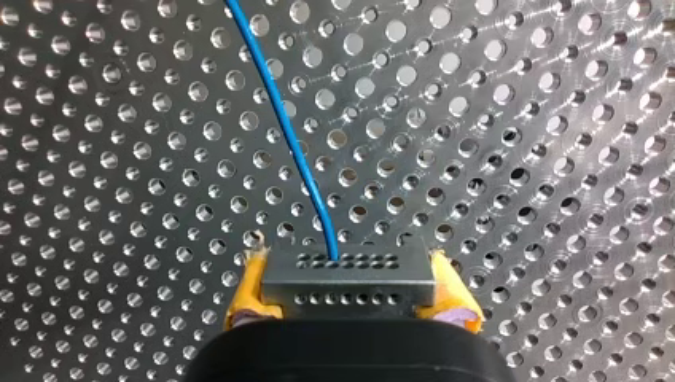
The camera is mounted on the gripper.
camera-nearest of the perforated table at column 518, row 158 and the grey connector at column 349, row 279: the grey connector
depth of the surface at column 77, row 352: 29.6 cm
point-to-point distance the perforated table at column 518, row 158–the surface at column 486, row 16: 6.6 cm
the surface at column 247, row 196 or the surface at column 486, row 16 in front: the surface at column 486, row 16
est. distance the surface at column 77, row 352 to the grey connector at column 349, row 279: 25.7 cm
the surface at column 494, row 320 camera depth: 25.6 cm
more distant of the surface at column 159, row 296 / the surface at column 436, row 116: the surface at column 159, row 296
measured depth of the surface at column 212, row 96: 23.7 cm
